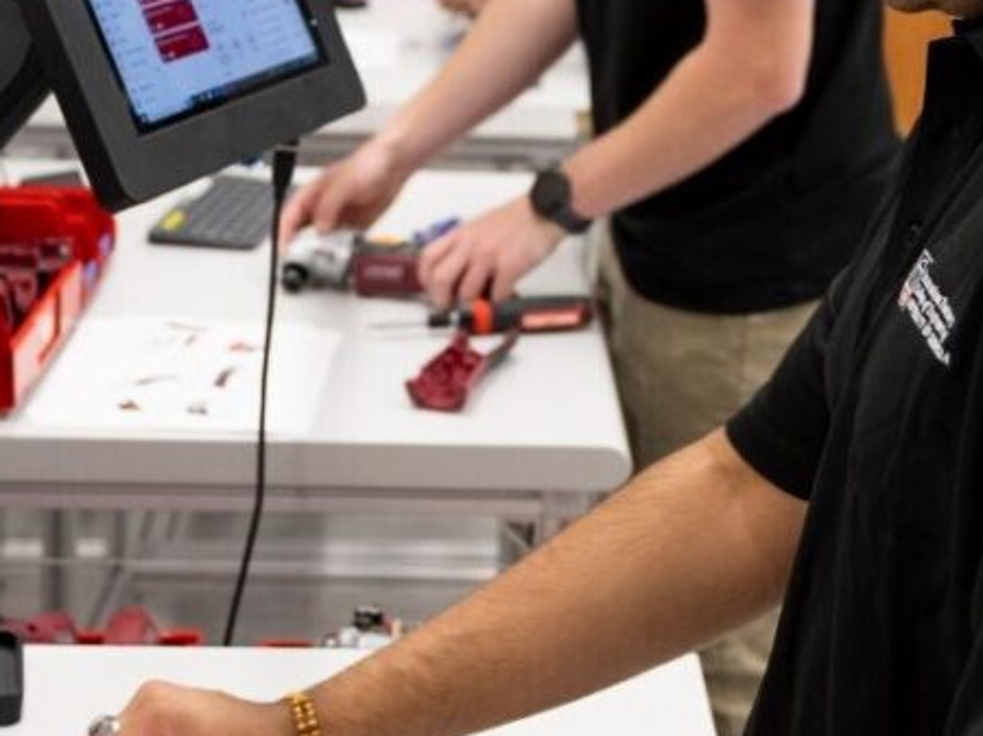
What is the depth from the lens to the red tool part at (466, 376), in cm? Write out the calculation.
Edge pixels: (426, 411), (510, 332)
True size across the view ≈ 10.2 cm
Size in the image = √((510 − 426)² + (411 − 332)²) = 115 px
Focal length ≈ 2490 px
Depth = focal length × true size / size in the image = 2490 × 10.2 / 115 = 220.9 cm
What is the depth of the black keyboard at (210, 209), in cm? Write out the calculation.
Edge pixels: (148, 230), (269, 235)
True size across the view ≈ 13.3 cm
Size in the image = √((269 − 148)² + (235 − 230)²) = 121 px
Depth = focal length × true size / size in the image = 2490 × 13.3 / 121 = 273.7 cm
